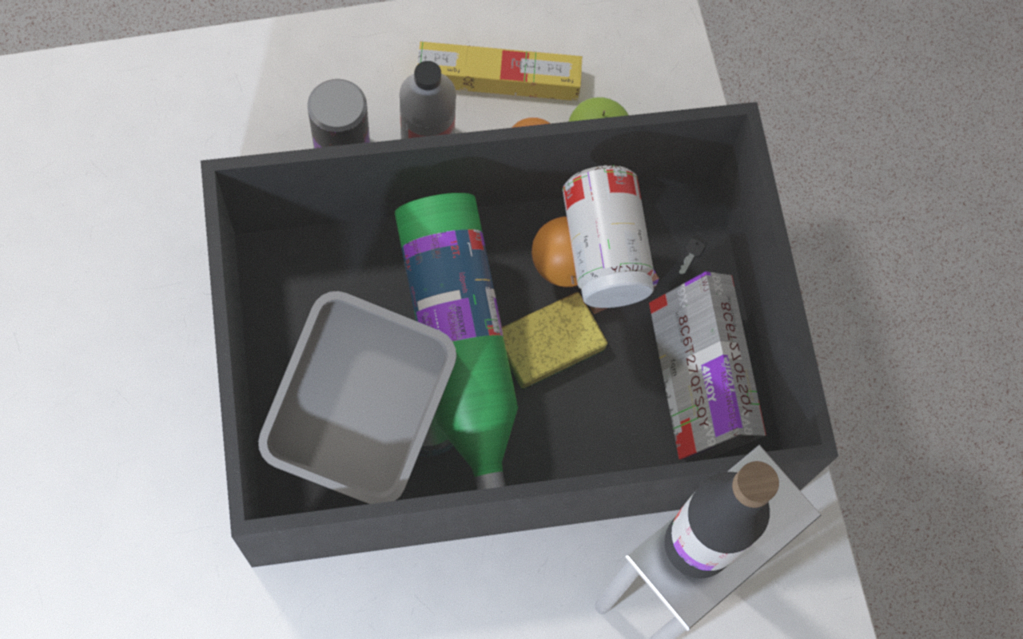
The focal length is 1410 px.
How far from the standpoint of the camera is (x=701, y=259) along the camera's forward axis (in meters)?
1.652

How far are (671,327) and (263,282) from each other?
46.6cm

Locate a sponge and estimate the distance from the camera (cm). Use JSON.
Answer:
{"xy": [551, 340], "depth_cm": 158.1}

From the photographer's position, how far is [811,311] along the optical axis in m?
2.333

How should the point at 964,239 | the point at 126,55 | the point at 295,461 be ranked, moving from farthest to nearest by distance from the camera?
the point at 964,239 → the point at 126,55 → the point at 295,461

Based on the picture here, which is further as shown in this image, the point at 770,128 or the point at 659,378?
the point at 770,128

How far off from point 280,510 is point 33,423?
0.289 metres

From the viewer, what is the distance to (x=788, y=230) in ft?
7.811

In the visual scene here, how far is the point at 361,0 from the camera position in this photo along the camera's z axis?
8.151ft

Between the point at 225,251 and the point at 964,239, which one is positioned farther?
the point at 964,239

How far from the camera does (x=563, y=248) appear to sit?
1538 mm

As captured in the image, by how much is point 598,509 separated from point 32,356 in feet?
2.128

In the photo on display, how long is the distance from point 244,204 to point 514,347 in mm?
337

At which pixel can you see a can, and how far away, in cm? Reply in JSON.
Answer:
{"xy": [338, 114], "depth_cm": 155.7}

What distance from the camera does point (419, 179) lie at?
5.134ft

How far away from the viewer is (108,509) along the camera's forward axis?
4.976 feet

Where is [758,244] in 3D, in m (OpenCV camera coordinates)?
(0.271, -0.082, 1.551)

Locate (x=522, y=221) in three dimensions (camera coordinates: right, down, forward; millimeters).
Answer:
(13, -115, 1656)

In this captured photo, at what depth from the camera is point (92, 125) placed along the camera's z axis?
5.476 feet
